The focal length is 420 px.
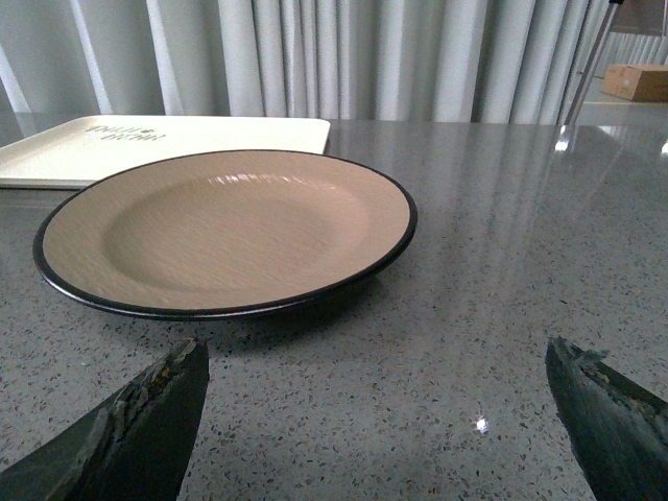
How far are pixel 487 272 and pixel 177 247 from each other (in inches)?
8.31

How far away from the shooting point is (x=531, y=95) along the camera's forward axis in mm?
654

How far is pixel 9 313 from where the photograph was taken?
24.4cm

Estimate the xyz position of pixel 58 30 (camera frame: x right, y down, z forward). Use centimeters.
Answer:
(-45.9, -37.4, 68.6)

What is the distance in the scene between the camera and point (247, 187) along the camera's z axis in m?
0.341

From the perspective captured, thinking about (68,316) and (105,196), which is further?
(105,196)

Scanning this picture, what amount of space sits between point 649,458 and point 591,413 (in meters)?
0.013

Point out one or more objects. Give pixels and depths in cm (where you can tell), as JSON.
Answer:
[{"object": "beige plate", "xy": [225, 225], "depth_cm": 30.1}, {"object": "cardboard box", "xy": [639, 79]}, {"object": "cream-white tray", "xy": [157, 142], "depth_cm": 55.1}, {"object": "thin metal pole", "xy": [592, 60], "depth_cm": 62.9}]

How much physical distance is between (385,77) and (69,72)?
0.549 m

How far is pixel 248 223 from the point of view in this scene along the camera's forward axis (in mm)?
303

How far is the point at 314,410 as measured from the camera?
7.28 inches

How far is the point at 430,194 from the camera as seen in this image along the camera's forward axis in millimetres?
408

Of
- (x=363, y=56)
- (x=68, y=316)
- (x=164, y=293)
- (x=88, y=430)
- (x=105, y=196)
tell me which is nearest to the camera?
(x=88, y=430)

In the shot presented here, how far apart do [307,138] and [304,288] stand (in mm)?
405

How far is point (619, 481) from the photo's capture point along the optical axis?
0.077m

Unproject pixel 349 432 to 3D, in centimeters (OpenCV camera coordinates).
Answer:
(0.6, 7.5, 17.6)

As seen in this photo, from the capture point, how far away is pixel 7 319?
239 mm

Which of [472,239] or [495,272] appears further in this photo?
[472,239]
